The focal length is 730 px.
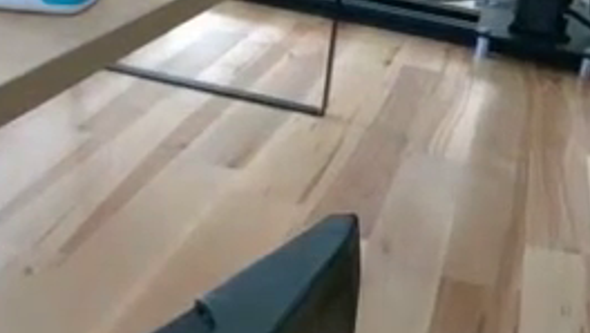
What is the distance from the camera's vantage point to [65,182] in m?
0.440

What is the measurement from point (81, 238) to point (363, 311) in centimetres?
14.7

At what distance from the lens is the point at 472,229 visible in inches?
16.55

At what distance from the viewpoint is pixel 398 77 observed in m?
0.626

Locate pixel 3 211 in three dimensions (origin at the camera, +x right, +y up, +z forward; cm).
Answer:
(-14.5, -2.2, 41.3)

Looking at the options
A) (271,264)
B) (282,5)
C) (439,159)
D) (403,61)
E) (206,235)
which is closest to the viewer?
(271,264)

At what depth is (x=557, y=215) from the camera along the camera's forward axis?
1.438ft

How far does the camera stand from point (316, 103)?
0.559 meters

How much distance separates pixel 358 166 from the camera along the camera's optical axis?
0.478m

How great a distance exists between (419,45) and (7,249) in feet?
1.435

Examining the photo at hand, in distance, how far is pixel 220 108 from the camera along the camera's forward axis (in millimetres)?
542

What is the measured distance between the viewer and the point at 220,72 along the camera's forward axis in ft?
1.956

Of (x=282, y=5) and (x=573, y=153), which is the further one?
(x=282, y=5)

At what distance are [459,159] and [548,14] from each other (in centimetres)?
26.6

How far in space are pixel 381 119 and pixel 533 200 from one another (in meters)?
0.139

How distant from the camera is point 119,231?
15.83 inches

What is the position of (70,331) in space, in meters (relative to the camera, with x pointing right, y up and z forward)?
(-0.091, -0.069, 0.336)

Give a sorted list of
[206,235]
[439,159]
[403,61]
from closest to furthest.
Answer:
[206,235] → [439,159] → [403,61]

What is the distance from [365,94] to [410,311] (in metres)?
0.265

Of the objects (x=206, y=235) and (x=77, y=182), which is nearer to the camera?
(x=206, y=235)

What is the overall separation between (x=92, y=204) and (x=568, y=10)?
0.482 meters

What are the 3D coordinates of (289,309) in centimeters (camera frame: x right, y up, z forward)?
(0.0, -1.4, 7.7)

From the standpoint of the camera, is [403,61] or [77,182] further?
[403,61]
